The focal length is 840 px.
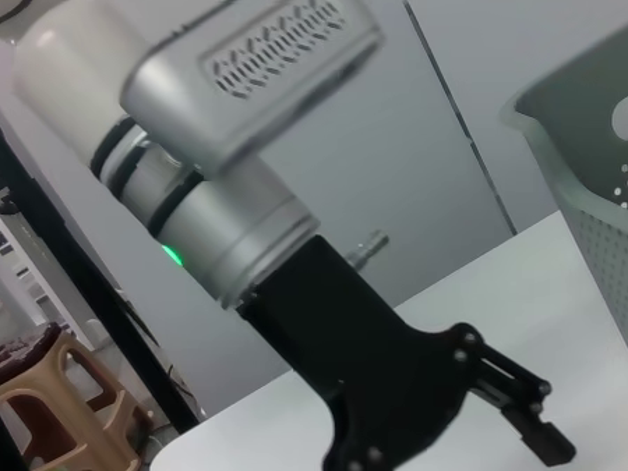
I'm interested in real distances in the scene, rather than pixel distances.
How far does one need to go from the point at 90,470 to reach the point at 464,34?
1980mm

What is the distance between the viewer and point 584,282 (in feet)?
2.155

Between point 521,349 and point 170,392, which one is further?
point 170,392

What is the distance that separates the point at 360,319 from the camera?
0.383m

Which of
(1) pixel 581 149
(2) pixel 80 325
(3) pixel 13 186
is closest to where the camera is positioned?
(1) pixel 581 149

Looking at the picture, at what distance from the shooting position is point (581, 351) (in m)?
0.575

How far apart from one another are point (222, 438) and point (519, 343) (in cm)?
27.7

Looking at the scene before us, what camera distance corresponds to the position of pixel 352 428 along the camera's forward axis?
369mm

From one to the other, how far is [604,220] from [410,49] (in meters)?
0.501

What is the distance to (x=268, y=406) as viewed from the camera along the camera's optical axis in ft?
2.448

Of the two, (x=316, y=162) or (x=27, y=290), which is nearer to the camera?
(x=316, y=162)

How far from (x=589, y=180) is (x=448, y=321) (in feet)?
0.773

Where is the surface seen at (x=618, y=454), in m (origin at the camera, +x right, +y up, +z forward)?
(0.172, -0.124, 0.472)

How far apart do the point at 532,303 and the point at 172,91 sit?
41.7 centimetres

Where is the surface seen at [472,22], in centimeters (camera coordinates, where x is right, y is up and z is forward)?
(15.8, 21.2, 84.6)

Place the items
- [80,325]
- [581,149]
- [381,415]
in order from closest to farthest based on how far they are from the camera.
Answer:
[381,415]
[581,149]
[80,325]

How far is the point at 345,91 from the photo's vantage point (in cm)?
85.2

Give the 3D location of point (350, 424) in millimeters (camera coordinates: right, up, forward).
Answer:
(16, -83, 370)

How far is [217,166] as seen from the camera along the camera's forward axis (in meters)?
0.348

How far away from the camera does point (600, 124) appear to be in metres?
0.504

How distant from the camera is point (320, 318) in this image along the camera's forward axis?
381 mm

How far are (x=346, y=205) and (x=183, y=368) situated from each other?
24.8 cm

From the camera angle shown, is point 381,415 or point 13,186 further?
point 13,186
